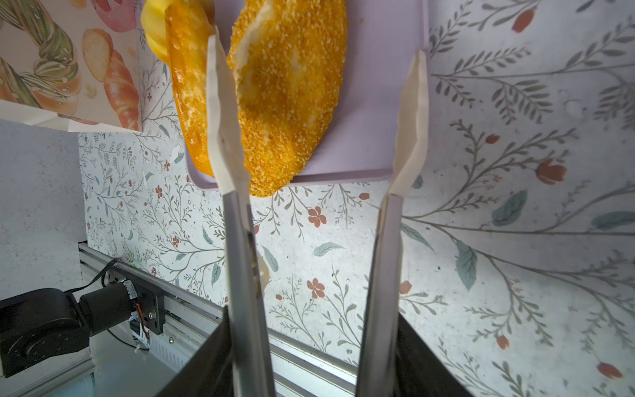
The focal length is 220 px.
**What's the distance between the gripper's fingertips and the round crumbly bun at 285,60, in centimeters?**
13.1cm

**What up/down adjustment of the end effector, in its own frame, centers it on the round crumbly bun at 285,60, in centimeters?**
up: 9.4cm

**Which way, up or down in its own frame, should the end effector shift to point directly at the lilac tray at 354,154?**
up

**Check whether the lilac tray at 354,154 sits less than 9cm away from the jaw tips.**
no

